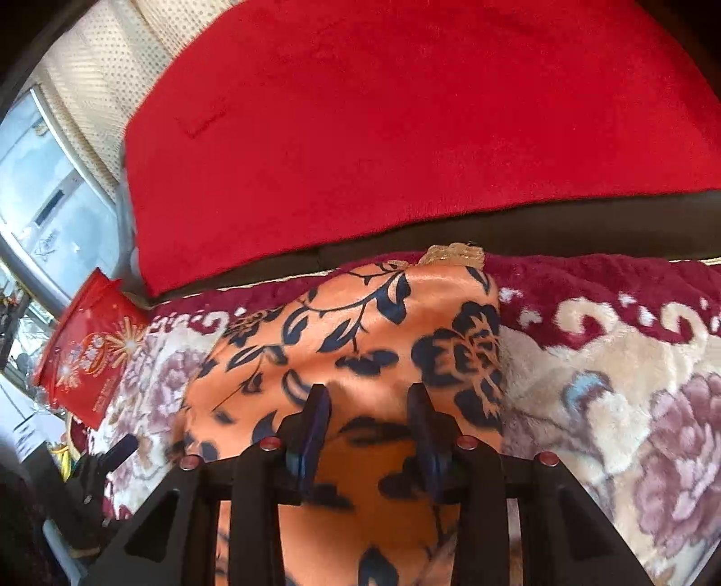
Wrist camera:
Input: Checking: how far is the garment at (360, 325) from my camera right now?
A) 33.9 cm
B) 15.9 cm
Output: B
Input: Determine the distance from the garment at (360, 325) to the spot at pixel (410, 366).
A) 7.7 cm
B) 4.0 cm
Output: B
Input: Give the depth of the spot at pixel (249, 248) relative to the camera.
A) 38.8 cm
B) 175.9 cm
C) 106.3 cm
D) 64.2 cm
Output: A
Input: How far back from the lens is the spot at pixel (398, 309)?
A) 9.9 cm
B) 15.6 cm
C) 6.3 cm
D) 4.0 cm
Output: B
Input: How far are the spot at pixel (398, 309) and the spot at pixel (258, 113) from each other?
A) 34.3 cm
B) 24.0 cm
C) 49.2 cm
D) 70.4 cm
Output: A
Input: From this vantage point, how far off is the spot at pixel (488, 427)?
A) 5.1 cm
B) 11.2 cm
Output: B
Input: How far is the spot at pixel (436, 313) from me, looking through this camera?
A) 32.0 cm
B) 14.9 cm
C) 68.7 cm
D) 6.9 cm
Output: B
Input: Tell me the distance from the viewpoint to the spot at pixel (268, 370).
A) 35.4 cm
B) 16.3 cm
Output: B
